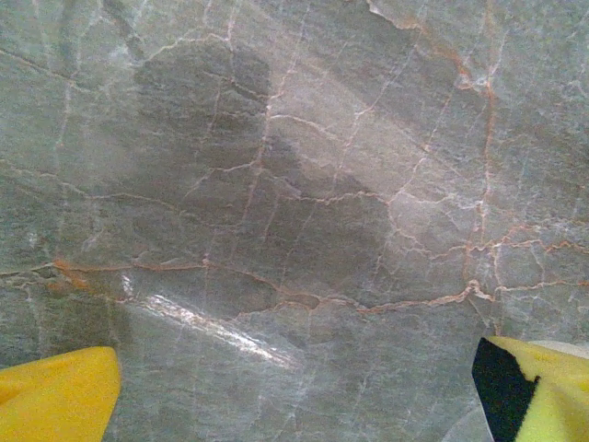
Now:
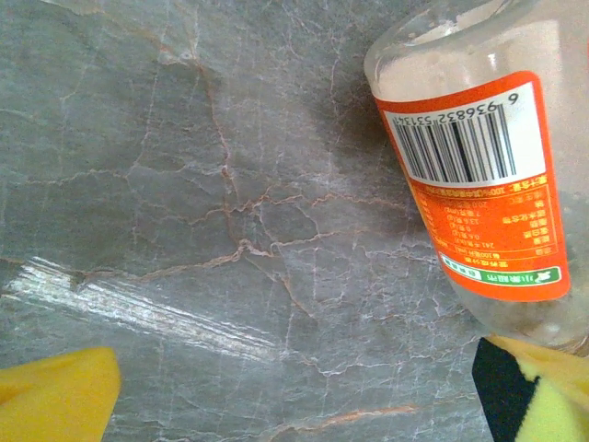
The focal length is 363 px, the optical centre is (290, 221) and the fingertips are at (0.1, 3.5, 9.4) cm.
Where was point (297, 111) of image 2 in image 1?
[563, 152]
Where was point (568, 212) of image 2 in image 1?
out of view
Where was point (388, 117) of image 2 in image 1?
out of view
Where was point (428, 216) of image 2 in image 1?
out of view
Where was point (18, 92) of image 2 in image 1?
[320, 103]
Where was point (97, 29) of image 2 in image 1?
[410, 45]
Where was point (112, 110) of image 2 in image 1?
[398, 132]
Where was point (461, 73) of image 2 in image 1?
out of view
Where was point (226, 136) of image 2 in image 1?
[492, 171]
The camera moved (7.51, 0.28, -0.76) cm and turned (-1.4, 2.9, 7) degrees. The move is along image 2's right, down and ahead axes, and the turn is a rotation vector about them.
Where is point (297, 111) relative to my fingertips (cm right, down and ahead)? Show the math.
In image 1: (563, 152)
Lens distortion: small
Corrected for the turn = (563, 152) rotated by (1.4, -2.9, -7) degrees = (526, 115)
Parallax in x = 526 - 297 = 229 px
Pixels from centre = 526 - 290 = 236 px
Depth = (focal length × move right - pixels from centre × move ahead) / parallax = (363 × 7.51 - 236 × (-0.76)) / 229 = (2726.13 - (-179.36)) / 229 = 2905.49 / 229 = 12.7 cm
Right of the camera = (x - centre x) × depth / focal length = (297 - 290) × 12.7 / 363 = 0.2 cm
Down from the camera = (y - centre y) × depth / focal length = (111 - 221) × 12.7 / 363 = -3.8 cm
From the fingertips = (right, down, depth) - fingertips = (0.2, -3.8, 12.7) - (0.1, 3.5, 9.4) = (0.1, -7.3, 3.3) cm
Between the fingers? no
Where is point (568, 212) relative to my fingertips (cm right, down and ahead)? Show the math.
In image 1: out of view, so can't triangulate
Estimated depth ≈ 9.3 cm
Right of the camera = (x - centre x) × depth / focal length = (568 - 290) × 9.3 / 363 = 7.1 cm
Down from the camera = (y - centre y) × depth / focal length = (212 - 221) × 9.3 / 363 = -0.2 cm
From the fingertips = (right, down, depth) - fingertips = (7.1, -0.2, 9.3) - (0.1, 3.5, 9.4) = (7.0, -3.7, -0.1) cm
Between the fingers? no
